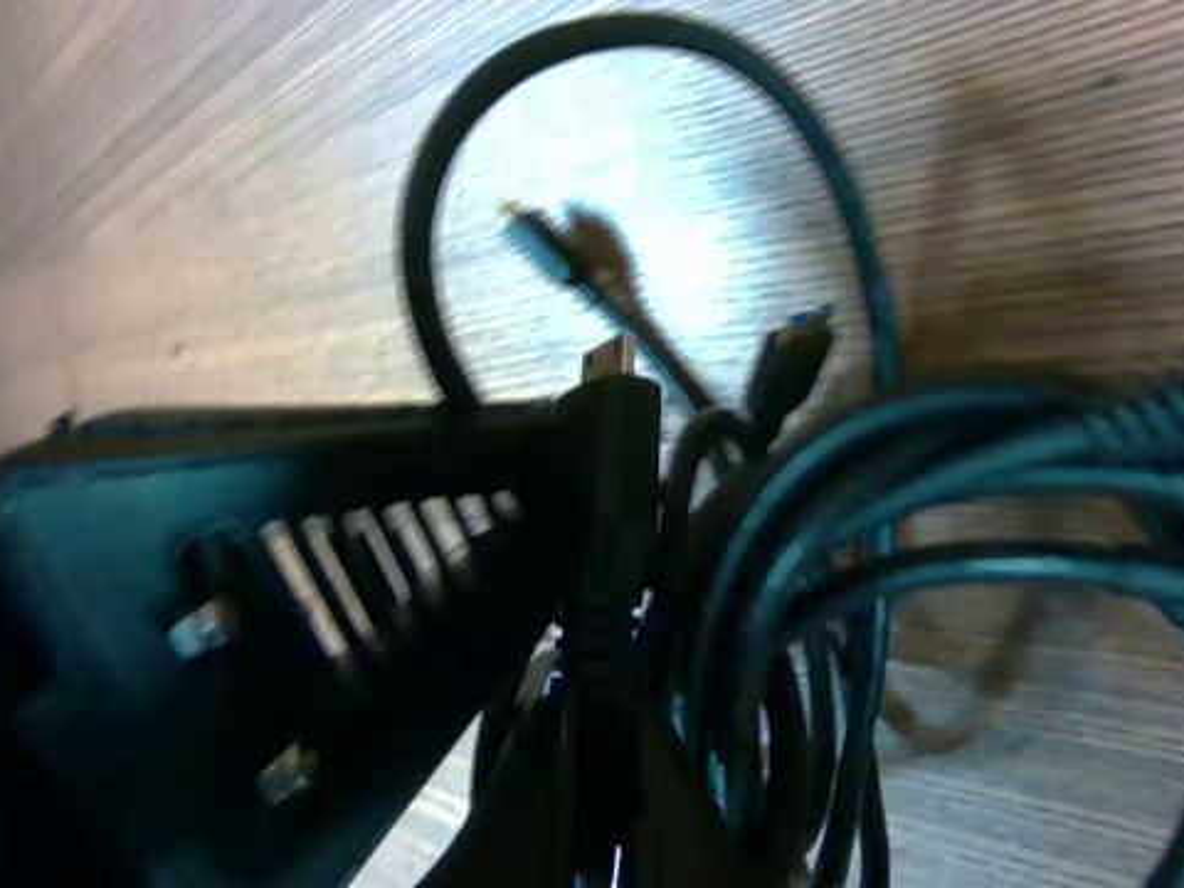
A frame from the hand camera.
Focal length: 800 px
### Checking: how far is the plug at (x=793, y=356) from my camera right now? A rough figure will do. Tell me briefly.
Looking through the camera, the plug at (x=793, y=356) is about 17 centimetres away.

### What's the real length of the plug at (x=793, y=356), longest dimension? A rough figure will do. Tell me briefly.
The object referred to as the plug at (x=793, y=356) is roughly 3 centimetres long.

